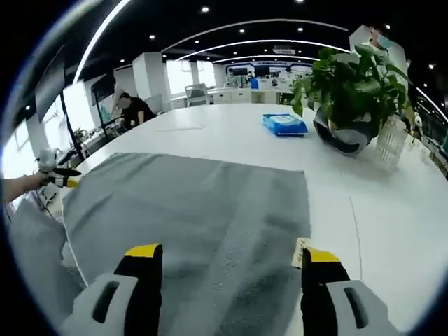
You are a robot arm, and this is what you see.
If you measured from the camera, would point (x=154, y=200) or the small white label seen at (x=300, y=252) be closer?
The small white label seen at (x=300, y=252).

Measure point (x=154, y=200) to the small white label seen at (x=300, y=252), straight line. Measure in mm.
237 millimetres.

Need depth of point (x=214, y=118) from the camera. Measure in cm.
68.2 centimetres.

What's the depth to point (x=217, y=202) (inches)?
8.7 inches.

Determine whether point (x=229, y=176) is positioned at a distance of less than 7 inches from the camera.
No.

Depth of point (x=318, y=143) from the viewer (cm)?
35.6 centimetres.

